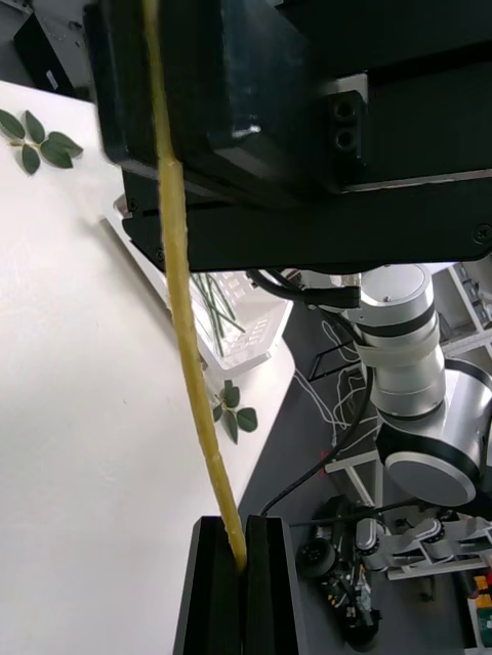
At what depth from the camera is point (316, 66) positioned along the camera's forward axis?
91 mm

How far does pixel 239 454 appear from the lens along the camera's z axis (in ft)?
2.269

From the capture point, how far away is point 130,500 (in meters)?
0.469

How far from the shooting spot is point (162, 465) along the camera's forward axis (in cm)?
53.4

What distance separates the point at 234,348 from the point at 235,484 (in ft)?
0.812

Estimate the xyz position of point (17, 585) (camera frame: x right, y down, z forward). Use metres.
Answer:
(-0.192, 0.220, 0.338)

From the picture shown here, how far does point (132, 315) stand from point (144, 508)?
0.274 metres

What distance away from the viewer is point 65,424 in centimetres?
43.9

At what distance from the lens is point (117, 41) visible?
0.084m

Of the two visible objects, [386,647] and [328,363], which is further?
[328,363]

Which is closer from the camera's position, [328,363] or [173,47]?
[173,47]

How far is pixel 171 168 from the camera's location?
0.086 metres

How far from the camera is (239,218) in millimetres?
120

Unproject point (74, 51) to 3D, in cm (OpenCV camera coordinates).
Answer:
(-83.6, -136.8, 196.1)

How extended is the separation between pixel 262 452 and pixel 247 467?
163.8 cm

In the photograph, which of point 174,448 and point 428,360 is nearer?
point 428,360

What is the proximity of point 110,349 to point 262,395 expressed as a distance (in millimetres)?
400

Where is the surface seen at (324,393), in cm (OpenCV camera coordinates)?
(66.6, 54.6, 332.8)

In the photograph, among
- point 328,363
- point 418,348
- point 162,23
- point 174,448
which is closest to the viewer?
point 162,23

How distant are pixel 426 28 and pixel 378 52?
11mm

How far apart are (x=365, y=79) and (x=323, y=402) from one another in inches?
128.75

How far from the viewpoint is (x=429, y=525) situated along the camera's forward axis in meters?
2.054

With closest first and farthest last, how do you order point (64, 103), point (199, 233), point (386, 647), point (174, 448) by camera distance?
1. point (199, 233)
2. point (174, 448)
3. point (64, 103)
4. point (386, 647)
